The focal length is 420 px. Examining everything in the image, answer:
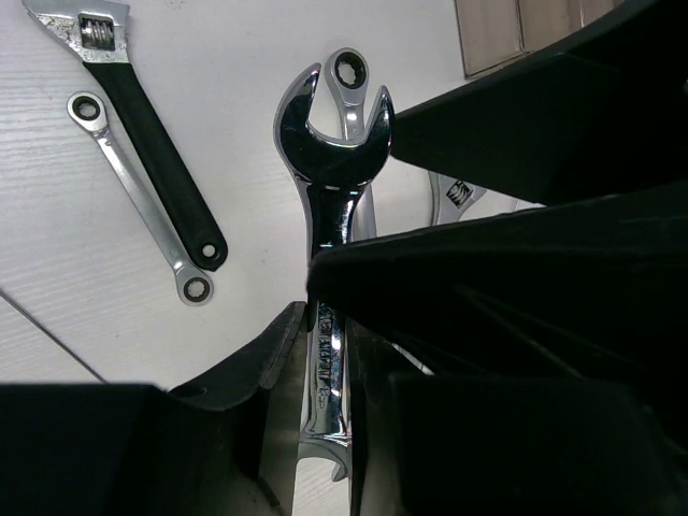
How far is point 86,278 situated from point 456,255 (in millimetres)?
233

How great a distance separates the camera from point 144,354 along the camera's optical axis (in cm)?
25.5

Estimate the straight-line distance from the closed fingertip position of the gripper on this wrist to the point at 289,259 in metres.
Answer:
0.151

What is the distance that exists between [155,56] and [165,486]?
27.1 centimetres

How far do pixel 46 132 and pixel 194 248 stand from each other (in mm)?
99

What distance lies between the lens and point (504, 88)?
0.127m

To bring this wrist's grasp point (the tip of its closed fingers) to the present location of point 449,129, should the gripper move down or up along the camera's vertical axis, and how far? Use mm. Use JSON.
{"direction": "up", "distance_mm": 63}

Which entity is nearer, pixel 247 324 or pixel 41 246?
pixel 41 246

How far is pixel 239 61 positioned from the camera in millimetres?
271

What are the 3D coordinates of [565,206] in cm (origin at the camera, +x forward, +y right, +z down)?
(7.0, 3.8, -1.0)

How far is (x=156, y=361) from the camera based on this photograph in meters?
0.259

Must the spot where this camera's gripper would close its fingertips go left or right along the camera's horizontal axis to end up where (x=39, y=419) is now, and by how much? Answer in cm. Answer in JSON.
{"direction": "left", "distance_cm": 1.8}

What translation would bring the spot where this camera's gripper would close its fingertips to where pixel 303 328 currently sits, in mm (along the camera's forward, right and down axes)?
(-18, -6, 3)

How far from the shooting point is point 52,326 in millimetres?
232

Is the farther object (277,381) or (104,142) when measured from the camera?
(104,142)

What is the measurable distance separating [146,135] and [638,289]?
250 mm

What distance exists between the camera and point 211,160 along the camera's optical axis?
0.267 metres

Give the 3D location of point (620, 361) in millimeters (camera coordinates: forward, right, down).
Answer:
(75, 51, 18)

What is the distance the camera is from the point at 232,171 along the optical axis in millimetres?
273

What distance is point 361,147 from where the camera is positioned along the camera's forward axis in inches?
4.58

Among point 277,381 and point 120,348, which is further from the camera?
point 120,348

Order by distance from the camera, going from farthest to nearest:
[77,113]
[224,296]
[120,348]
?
[224,296], [120,348], [77,113]

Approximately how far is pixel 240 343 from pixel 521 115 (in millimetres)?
221

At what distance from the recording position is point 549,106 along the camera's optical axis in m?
0.127

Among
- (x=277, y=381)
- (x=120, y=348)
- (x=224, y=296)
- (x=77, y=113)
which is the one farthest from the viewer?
(x=224, y=296)

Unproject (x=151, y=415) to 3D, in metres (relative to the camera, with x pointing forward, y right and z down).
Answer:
(0.034, -0.016, 0.012)

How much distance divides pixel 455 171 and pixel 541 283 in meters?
0.089
